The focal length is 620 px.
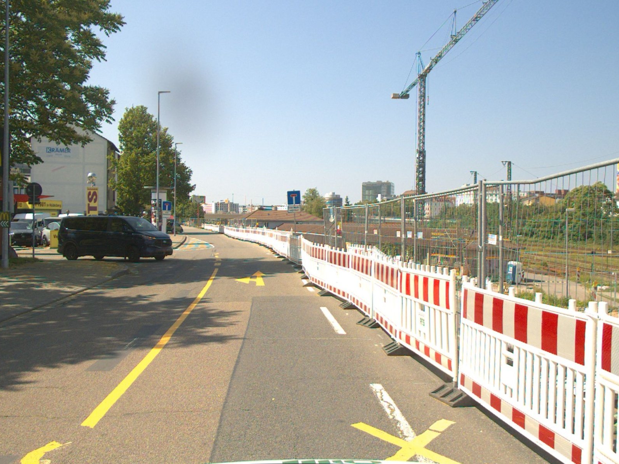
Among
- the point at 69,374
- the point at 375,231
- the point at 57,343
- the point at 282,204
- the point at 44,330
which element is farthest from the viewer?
the point at 282,204

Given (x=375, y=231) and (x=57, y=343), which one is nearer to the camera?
(x=57, y=343)

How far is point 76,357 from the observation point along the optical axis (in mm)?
7620

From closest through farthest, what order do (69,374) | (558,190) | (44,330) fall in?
(558,190) → (69,374) → (44,330)

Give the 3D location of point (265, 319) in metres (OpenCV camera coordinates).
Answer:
(-0.74, 1.41, 10.56)

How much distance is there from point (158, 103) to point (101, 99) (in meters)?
18.3

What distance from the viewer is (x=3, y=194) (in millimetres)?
21160

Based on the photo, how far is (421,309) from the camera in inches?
278

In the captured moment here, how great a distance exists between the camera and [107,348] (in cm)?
815

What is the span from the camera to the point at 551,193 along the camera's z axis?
16.5 ft

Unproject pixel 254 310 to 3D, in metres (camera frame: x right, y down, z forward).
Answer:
(-1.03, 1.41, 11.68)

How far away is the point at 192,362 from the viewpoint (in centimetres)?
719

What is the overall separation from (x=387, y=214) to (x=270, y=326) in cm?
294

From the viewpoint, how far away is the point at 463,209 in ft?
23.8

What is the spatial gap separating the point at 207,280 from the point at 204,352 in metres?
11.0

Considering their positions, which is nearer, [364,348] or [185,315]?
[364,348]

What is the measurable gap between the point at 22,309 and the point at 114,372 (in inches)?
249

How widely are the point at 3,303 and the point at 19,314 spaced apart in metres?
1.43

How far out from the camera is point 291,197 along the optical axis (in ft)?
93.2

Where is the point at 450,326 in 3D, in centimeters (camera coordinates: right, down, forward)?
(135, 86, 598)

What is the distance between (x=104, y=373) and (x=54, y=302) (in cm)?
753

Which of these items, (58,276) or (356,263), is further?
(58,276)

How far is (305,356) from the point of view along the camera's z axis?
25.0 feet
